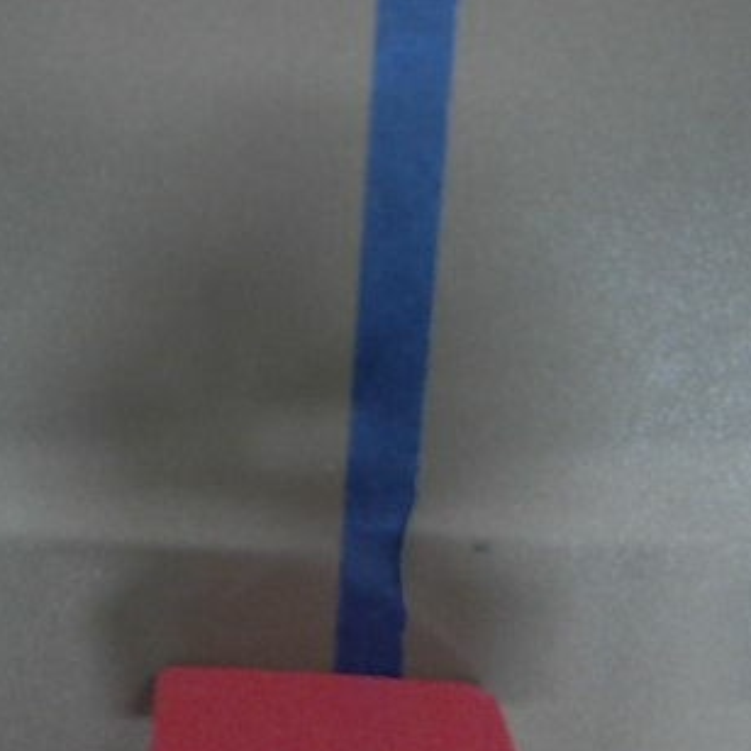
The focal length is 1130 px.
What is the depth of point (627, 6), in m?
0.145
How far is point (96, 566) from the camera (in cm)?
16.3
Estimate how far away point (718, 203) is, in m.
0.151
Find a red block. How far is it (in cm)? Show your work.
Location: (247, 742)
Opposite edges: (154, 742), (510, 742)
Size in pixels = 510 − 154 = 356 px
Real size ≈ 4.6 cm
Depth = focal length × real size / size in pixels = 1130 × 4.6 / 356 = 14.6 cm
